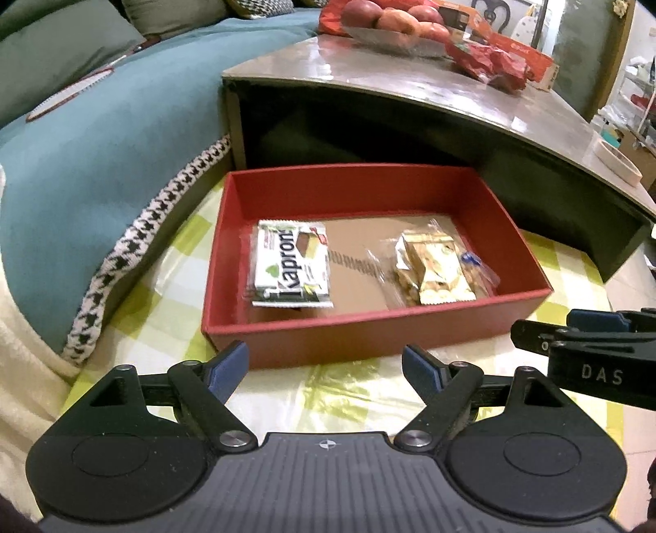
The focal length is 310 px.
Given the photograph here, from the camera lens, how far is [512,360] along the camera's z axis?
0.830 ft

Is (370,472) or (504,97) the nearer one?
(370,472)

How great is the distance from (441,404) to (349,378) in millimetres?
183

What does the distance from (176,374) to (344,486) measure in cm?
6.9

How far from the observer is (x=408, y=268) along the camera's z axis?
0.928ft

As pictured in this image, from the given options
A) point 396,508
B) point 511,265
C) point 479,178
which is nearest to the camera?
point 396,508

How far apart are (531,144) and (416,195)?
15.6 cm

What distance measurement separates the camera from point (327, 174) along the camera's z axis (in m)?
0.316

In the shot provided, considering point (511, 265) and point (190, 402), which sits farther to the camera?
point (511, 265)

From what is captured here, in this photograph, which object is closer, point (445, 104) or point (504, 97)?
point (445, 104)

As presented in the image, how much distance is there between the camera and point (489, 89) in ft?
1.225

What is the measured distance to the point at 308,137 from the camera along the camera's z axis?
36.1cm

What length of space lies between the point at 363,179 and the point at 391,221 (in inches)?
2.46

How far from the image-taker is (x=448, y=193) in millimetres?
350

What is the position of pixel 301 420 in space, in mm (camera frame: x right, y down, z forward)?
(-20, 113, 224)

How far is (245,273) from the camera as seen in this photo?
0.989 feet

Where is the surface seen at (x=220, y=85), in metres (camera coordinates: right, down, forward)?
(-0.134, -0.243, 0.316)

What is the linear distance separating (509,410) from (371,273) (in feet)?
0.815

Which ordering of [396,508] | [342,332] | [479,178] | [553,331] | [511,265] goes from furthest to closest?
[479,178], [511,265], [342,332], [553,331], [396,508]

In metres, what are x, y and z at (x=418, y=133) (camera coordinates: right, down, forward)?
(0.104, -0.165, 0.311)

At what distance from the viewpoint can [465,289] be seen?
0.253 metres

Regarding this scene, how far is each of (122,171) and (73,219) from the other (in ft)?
0.217

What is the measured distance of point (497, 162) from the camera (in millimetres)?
302
